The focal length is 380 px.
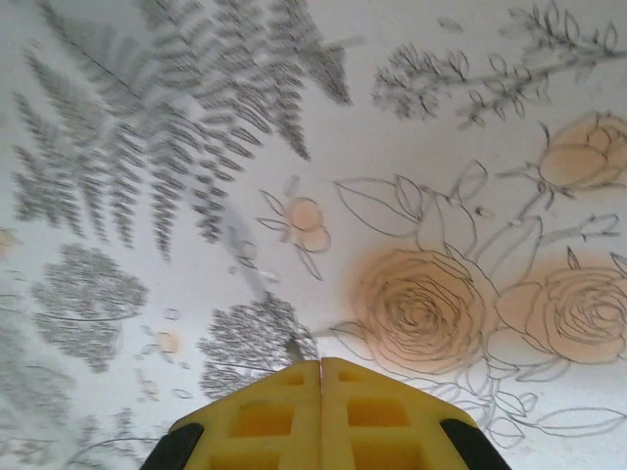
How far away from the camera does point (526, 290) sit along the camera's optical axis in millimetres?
98

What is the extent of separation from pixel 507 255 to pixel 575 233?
16 millimetres

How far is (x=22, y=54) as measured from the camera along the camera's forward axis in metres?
0.14

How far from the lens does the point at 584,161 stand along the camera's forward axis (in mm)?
87

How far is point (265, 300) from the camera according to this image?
0.13 metres

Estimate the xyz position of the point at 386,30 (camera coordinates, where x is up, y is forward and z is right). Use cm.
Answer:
(5.2, 9.7, 1.8)

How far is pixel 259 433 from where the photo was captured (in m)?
0.07

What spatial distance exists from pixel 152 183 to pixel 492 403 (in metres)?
0.13

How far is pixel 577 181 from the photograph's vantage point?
3.49 inches

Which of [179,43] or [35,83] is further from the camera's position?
[35,83]

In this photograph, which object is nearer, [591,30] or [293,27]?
[591,30]

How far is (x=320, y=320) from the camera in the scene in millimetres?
122

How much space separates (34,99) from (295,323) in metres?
0.13

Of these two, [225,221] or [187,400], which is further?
[187,400]

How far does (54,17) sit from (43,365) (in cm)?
15.6

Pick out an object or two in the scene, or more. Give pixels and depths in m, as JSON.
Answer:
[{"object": "key", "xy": [291, 345], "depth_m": 0.129}, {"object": "floral tablecloth", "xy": [441, 117], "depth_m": 0.096}]

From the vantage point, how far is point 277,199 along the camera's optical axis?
118mm

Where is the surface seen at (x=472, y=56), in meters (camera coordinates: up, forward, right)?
(0.043, 0.091, 0.037)
